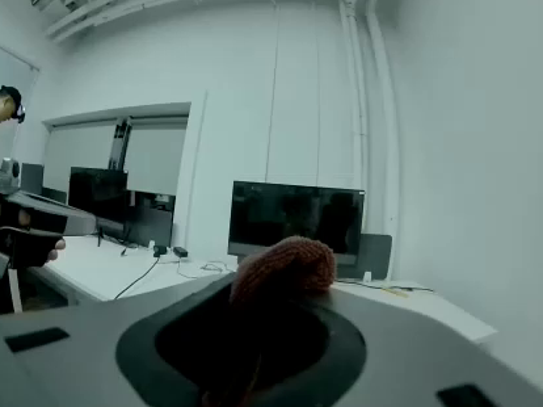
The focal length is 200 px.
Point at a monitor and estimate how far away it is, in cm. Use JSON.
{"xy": [297, 218], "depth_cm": 88.0}
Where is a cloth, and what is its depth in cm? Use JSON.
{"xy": [282, 268], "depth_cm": 8.7}
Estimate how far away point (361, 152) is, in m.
1.018
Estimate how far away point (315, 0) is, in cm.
133.2
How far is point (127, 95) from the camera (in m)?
1.468
